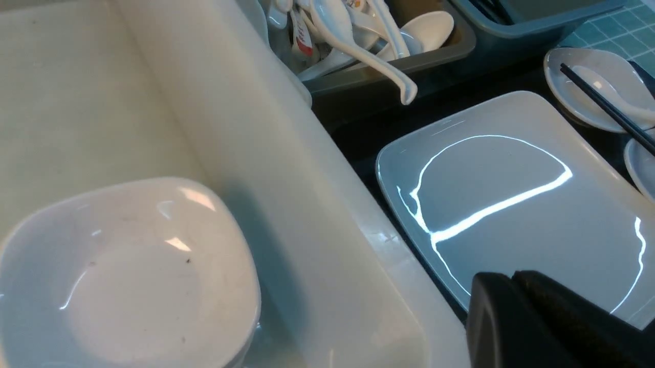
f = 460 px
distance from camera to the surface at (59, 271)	9.5in.
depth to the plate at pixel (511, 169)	17.8in.
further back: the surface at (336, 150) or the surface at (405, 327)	The surface at (336, 150).
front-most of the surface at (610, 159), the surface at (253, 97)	The surface at (253, 97).
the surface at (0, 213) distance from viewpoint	13.1in.
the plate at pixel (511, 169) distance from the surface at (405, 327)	11.6in.
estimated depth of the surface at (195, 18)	12.2in.
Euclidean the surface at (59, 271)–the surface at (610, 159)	20.0in.
